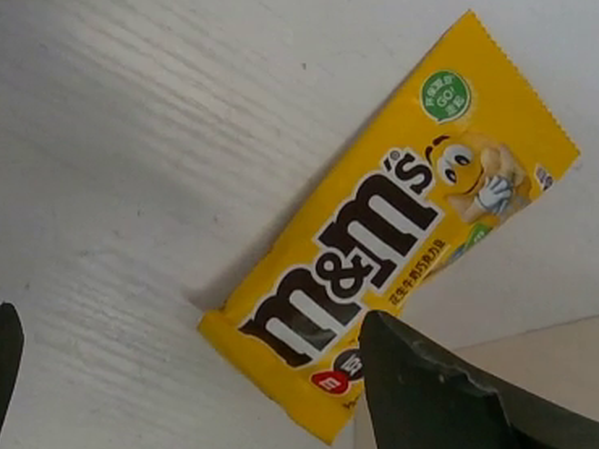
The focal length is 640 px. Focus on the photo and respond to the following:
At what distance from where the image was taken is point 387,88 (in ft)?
0.702

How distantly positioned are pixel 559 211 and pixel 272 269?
0.124 m

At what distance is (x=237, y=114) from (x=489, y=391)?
0.123m

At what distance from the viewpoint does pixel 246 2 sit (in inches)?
7.37

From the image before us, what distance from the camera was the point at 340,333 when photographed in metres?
0.204

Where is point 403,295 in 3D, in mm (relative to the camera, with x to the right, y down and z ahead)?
(33, 23, 206)

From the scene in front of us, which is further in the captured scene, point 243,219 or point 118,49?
point 243,219

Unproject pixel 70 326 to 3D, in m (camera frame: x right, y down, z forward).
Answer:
(-0.072, 0.032, 0.192)

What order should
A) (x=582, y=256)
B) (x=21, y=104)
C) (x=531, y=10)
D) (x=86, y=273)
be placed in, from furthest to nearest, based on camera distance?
(x=582, y=256) > (x=531, y=10) > (x=86, y=273) > (x=21, y=104)

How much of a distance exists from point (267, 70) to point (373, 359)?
97 mm

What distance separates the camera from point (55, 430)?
20.0 cm

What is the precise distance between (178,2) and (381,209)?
0.089m

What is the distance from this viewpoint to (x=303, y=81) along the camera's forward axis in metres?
0.201

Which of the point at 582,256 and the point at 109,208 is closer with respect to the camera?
the point at 109,208

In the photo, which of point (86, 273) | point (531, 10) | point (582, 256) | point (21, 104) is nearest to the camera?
point (21, 104)

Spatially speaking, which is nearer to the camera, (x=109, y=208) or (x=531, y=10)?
(x=109, y=208)

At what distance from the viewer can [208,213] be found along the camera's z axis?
20.1cm

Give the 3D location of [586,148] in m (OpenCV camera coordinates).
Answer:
(0.107, -0.028, 0.255)

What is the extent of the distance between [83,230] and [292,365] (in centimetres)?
8.0

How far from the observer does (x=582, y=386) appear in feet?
0.780

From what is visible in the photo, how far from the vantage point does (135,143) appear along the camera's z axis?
0.185m

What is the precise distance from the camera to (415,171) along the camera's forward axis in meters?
0.214

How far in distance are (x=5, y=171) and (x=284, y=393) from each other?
0.112 metres
